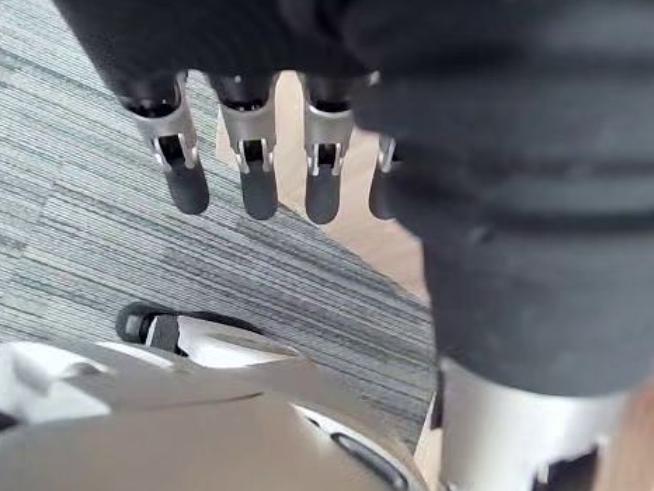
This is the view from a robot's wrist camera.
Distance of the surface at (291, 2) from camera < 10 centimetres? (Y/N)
Y

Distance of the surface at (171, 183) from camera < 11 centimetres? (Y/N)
N

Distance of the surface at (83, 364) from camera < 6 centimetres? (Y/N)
N

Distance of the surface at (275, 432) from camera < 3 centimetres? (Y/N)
N

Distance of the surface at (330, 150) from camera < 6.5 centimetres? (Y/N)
N

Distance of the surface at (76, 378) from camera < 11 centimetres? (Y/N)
Y

